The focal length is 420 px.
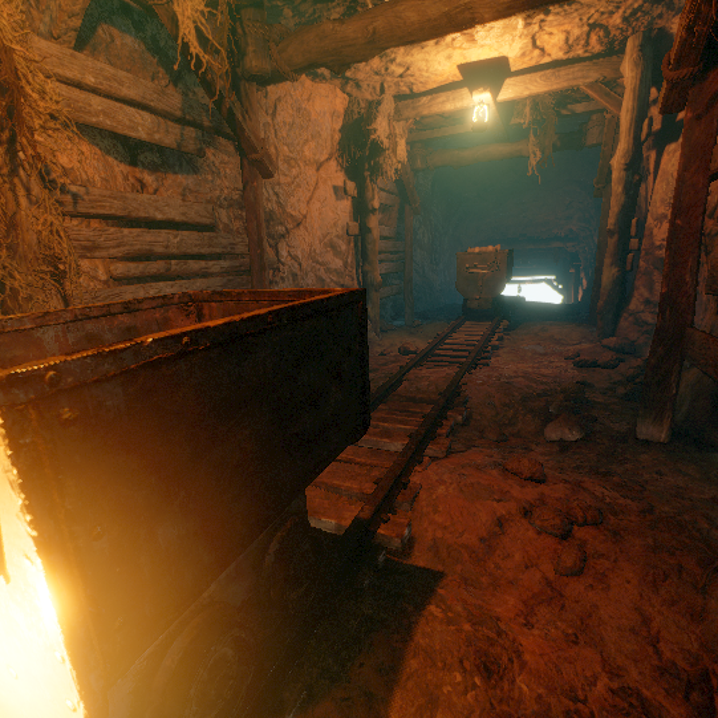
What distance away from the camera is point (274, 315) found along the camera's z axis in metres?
1.27

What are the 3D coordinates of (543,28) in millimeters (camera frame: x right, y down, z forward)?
(2374, -4263, 5815)

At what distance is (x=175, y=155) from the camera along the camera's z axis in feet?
15.4

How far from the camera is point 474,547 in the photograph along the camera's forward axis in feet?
8.26

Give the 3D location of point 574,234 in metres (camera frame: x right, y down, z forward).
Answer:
(8.28, -4.78, 17.04)

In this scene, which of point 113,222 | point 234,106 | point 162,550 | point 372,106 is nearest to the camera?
point 162,550

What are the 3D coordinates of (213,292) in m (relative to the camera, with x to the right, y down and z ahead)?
(-0.76, -0.34, 2.19)

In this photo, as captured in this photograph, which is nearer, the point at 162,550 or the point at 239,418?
the point at 162,550

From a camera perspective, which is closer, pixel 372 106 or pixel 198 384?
pixel 198 384

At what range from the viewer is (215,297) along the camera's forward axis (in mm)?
2196

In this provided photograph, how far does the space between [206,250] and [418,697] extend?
14.5 feet

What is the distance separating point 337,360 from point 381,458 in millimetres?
1848

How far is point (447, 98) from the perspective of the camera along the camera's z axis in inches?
298

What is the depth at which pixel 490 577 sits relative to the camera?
2.33m

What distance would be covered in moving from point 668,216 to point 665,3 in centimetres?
254

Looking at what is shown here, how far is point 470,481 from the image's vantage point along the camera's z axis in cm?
301

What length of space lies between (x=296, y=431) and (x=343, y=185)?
24.7 feet

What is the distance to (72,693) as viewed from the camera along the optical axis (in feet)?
2.52

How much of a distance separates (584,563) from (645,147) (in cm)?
721

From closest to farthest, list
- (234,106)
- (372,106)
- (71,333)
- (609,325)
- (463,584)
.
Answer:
(71,333), (463,584), (234,106), (609,325), (372,106)

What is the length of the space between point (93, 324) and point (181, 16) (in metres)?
2.87

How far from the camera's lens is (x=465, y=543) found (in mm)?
2535
